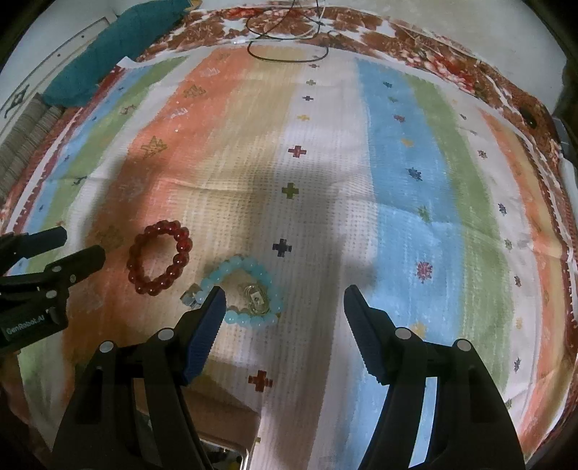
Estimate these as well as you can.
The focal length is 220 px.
Find the distance between the point at (223, 390) and the point at (235, 296). (Unit: inches) Use a full sentence.
In the real scene, the point at (223, 390) and the point at (235, 296) are separated by 3 inches, point to point.

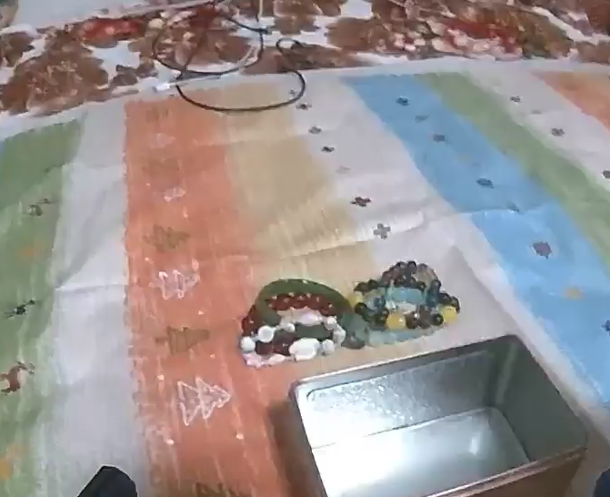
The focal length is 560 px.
Find the distance between the point at (82, 17) and the point at (287, 418). (Unit: inches) Use a full sentence.
In the real scene, the point at (82, 17) and the point at (287, 418) are separated by 39 inches, point to point.

